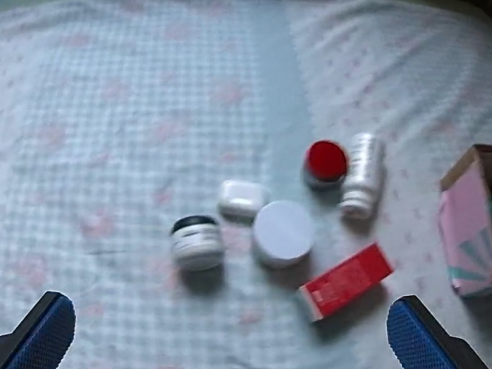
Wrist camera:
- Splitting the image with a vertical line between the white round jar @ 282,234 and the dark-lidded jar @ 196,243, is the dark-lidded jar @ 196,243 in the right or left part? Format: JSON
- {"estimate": "left"}
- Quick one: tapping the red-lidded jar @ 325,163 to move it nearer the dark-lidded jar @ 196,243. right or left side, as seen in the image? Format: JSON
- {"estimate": "right"}
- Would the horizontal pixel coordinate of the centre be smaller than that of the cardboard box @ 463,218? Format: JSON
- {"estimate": "yes"}
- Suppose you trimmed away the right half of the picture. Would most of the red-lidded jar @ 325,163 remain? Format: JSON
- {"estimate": "no"}
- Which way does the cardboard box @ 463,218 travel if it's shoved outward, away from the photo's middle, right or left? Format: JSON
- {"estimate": "right"}
